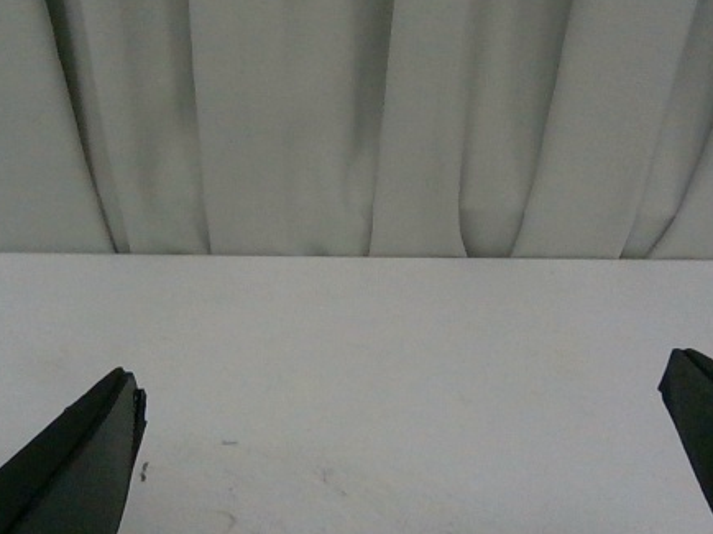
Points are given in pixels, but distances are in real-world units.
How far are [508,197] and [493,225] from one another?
3.1 cm

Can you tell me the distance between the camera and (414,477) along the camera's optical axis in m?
0.405

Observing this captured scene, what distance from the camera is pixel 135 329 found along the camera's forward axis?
0.508 m

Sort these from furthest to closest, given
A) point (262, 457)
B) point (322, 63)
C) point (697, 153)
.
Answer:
1. point (697, 153)
2. point (322, 63)
3. point (262, 457)

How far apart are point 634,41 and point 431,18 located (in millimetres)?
140

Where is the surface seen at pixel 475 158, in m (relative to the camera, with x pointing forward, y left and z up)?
(0.527, -0.095, 0.087)

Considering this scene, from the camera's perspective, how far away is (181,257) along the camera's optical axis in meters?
0.589

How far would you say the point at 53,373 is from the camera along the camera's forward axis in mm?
466

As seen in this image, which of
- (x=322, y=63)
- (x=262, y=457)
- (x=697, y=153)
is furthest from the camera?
(x=697, y=153)

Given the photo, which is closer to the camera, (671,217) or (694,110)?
(694,110)

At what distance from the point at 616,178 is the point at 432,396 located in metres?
0.229

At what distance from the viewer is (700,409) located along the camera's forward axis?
9.2cm

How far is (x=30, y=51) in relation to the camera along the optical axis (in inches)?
17.99

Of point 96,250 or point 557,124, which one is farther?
point 96,250

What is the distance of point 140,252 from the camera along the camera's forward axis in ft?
1.930

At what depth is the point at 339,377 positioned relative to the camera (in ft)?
1.550

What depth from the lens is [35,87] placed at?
47.5cm

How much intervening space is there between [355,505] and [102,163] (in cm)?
34.0

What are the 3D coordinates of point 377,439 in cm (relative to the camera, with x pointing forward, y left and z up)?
(42.7, -1.3, -11.0)

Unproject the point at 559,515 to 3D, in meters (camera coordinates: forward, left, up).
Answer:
(0.386, -0.115, -0.141)

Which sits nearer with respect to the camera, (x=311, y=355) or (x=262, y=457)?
(x=262, y=457)

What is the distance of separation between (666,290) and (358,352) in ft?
0.898

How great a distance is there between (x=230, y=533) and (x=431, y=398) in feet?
0.529
